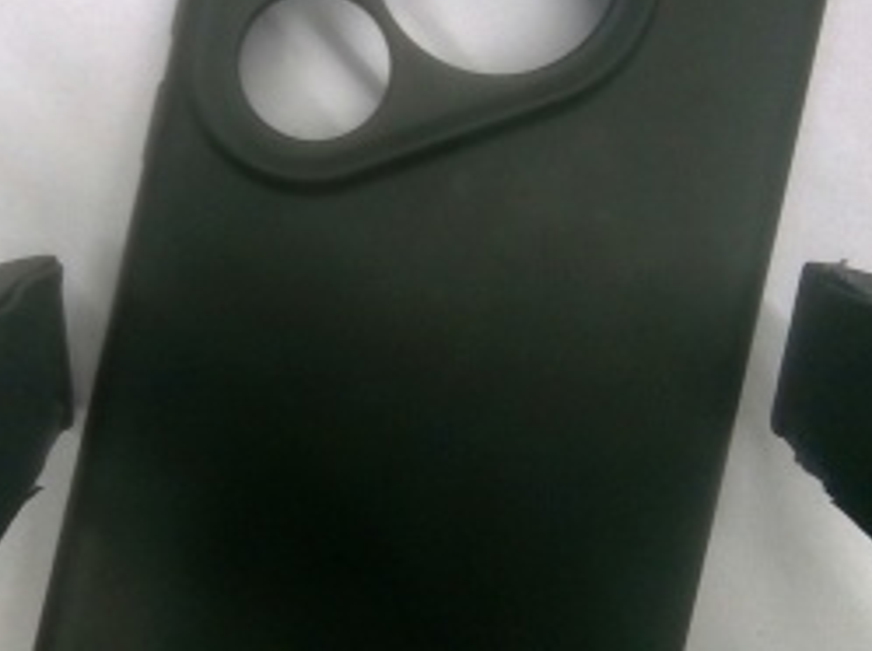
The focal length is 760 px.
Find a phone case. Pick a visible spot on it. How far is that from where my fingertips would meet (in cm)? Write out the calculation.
Where the fingertips would meet: pixel (409, 275), depth ~ 11.2 cm
Phone case: pixel (446, 302), depth ~ 9.1 cm
Forward = object depth - fingertip depth = 9.1 - 11.2 = -2.1 cm
Right of the fingertips ~ 0.3 cm
Down from the fingertips ~ 0.2 cm
Straight-line distance = sqrt(forward**2 + right**2 + down**2) = sqrt((-2.1)**2 + 0.3**2 + 0.2**2) = 2.1 cm
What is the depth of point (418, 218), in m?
0.09
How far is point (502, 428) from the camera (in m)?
0.09
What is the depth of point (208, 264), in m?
0.09
